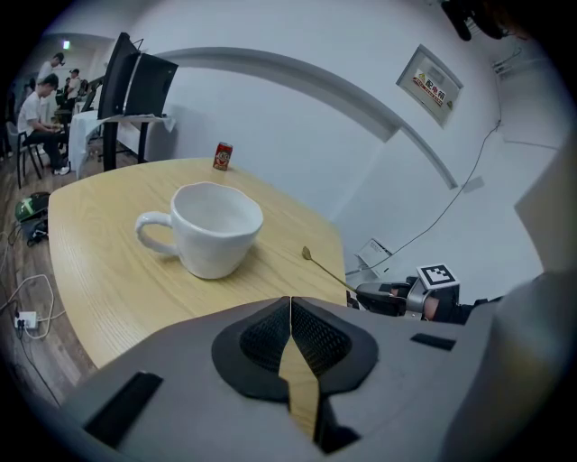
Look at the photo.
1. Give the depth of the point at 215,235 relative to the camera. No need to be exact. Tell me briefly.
11 cm from the camera.
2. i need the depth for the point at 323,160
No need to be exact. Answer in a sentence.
It's about 92 cm away.
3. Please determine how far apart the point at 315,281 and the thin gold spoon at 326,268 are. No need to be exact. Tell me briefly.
Looks like 6 cm.
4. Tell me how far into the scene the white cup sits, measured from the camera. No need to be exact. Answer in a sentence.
That's 19 cm.
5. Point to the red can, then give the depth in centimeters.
223,156, 39 cm
